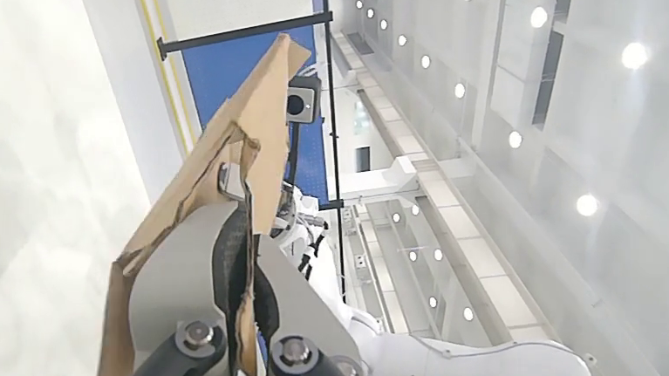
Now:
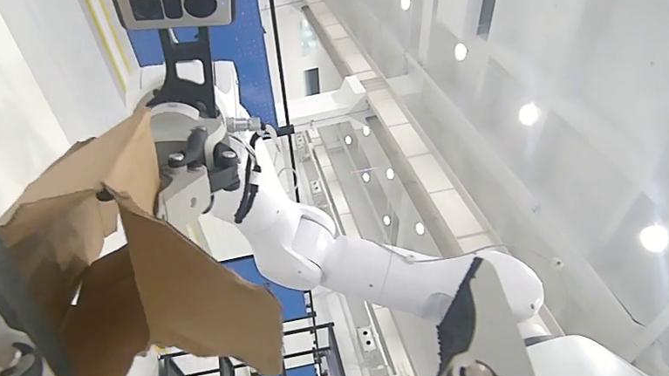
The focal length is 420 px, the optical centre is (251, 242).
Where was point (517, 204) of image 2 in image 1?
[575, 297]
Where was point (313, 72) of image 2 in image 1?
[364, 151]
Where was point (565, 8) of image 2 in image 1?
[624, 103]
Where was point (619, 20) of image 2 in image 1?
out of view
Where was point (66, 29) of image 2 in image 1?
[143, 99]
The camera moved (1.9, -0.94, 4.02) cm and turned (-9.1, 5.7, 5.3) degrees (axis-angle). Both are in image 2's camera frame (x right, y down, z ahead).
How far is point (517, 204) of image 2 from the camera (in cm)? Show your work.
Same point in image 1: (575, 297)
Lens distortion: too large to triangulate
Depth ≈ 487.8 cm
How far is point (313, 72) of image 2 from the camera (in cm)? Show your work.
Same point in image 1: (364, 151)
Lens distortion: small
Corrected for the turn = (364, 151) rotated by (9.1, -5.7, -5.3) degrees = (312, 72)
Shift in x = 312 - 313 = -1 px, too small to triangulate
Depth ≈ 699.4 cm
